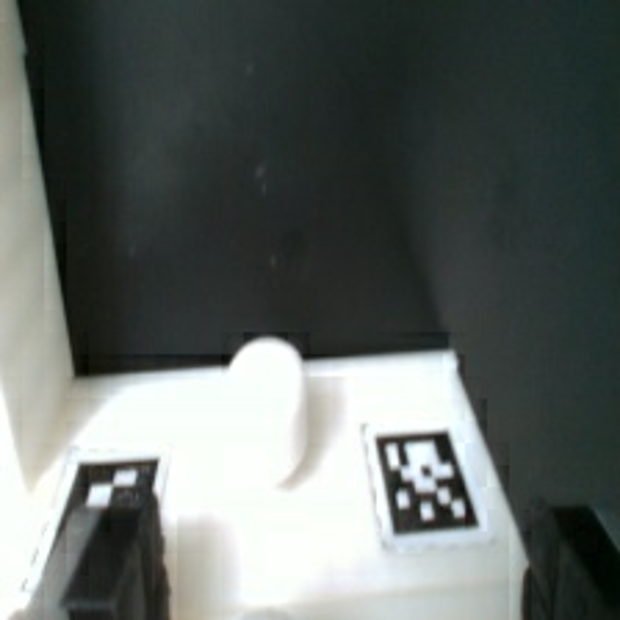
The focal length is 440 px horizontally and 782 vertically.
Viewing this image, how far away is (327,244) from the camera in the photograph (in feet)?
0.409

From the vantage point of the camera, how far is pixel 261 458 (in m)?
0.105

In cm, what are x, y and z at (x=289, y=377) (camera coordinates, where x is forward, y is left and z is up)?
(11.2, 0.6, -1.0)

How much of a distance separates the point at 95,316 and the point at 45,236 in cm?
1.7

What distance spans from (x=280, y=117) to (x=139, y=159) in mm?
37

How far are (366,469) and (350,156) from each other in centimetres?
4.8

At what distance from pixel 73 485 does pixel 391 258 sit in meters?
0.087

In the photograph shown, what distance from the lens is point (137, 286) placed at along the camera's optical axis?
12.3 centimetres

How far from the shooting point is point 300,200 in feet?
0.396

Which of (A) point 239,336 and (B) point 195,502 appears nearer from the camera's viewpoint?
(B) point 195,502

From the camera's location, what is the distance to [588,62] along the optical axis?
118 mm

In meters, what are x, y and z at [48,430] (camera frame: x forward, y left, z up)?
(0.104, 0.063, -0.017)

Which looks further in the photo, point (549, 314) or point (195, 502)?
point (549, 314)

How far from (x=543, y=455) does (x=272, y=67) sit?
0.118m

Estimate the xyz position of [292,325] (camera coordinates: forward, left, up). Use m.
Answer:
(0.130, 0.007, -0.003)

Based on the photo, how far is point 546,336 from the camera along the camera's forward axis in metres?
0.140

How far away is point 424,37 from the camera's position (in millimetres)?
112

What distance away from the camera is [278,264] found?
0.410 feet

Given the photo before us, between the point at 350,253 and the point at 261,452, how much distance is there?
0.138 ft

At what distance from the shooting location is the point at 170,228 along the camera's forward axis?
0.391 ft
